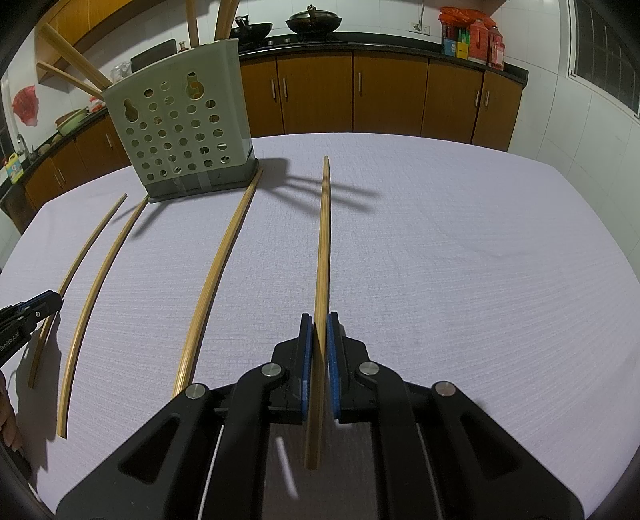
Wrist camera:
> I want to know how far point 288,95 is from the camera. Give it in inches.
Somewhere near 41.6 inches.
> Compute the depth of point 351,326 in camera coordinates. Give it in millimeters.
Around 132 millimeters.
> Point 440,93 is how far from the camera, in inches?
It's about 40.6 inches away.
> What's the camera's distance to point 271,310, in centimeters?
That's 14.1 centimeters.
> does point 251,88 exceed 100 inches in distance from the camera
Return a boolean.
False
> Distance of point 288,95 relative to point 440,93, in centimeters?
Around 84.0 centimeters.
